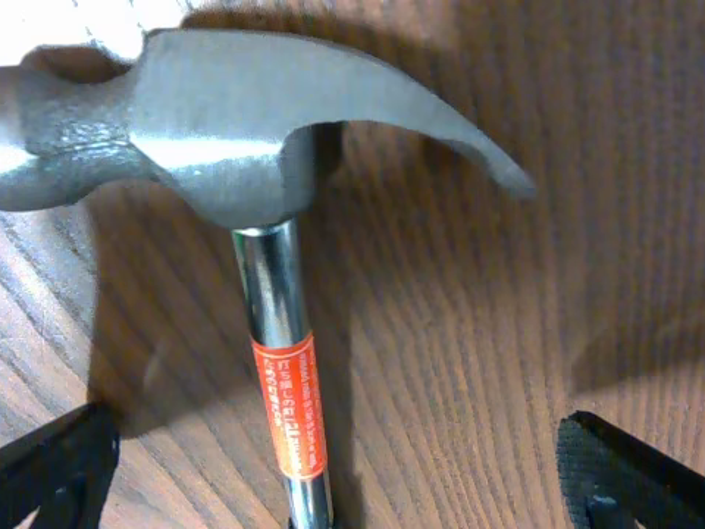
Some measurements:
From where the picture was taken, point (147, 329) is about 0.082 metres away.
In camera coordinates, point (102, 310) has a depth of 0.079 metres.
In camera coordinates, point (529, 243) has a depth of 0.082 metres.
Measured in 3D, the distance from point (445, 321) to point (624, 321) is 0.037 metres.
